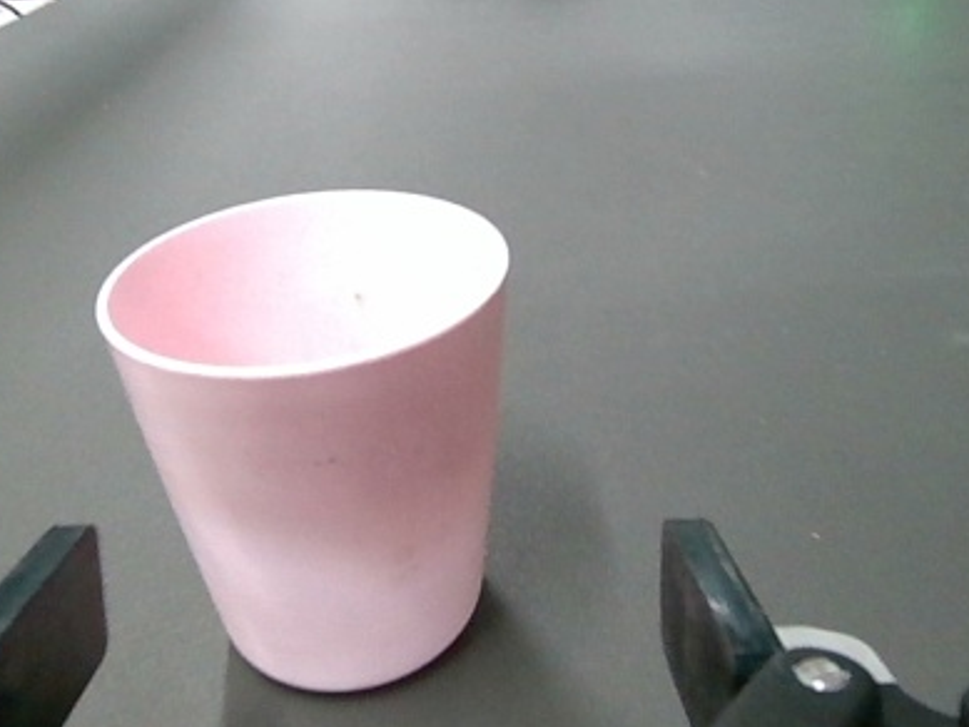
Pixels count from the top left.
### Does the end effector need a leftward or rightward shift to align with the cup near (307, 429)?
I'd say left.

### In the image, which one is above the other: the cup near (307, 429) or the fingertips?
In the image, the cup near (307, 429) is above the fingertips.

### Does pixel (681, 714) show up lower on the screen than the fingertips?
Yes.

